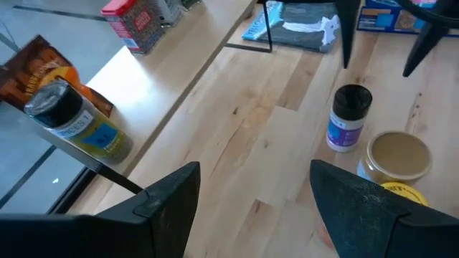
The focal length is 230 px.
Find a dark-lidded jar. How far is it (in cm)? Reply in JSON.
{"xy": [58, 107], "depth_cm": 20.5}
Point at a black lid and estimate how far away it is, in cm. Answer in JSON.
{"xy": [353, 99], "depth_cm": 29.6}
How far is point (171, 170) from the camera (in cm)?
43.4
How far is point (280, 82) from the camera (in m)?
0.48
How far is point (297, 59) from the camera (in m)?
0.51
